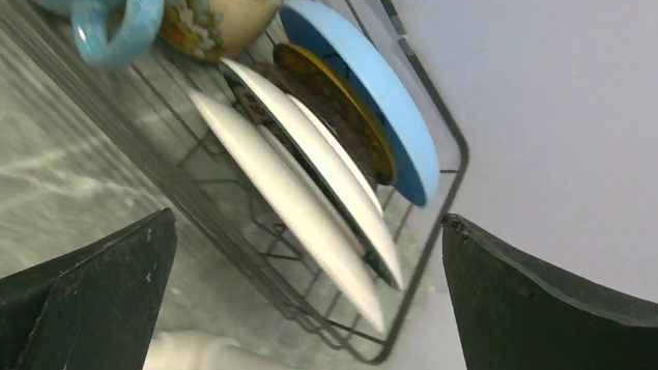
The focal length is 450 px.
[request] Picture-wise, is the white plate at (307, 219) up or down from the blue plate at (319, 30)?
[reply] Down.
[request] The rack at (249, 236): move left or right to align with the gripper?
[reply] Right.
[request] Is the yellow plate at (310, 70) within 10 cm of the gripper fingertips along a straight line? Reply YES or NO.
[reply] NO.
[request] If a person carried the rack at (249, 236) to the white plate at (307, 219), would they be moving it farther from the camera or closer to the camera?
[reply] Closer.
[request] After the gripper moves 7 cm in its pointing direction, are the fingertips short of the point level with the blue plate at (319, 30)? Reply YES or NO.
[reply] YES.
